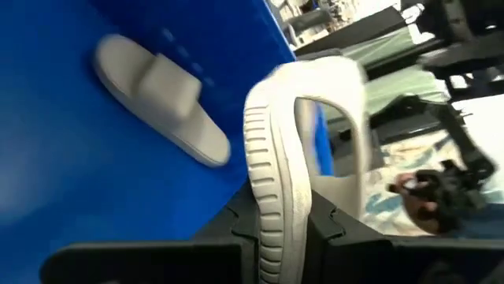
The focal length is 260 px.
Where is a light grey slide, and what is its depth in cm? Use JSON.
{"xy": [156, 90], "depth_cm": 34.1}
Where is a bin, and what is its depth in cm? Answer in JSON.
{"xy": [102, 184], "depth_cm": 27.7}
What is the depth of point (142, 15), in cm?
34.7
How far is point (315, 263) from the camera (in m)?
0.069
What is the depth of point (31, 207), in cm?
21.6
